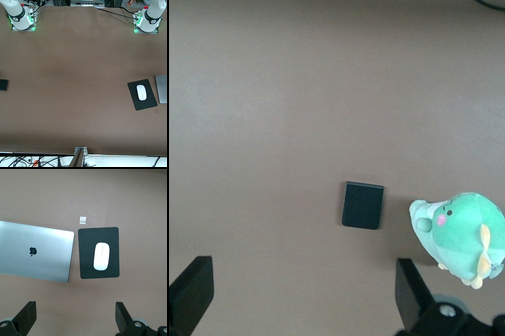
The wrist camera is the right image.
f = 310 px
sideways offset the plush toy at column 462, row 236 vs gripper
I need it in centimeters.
19.8 right

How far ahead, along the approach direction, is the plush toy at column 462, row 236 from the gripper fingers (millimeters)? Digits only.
249

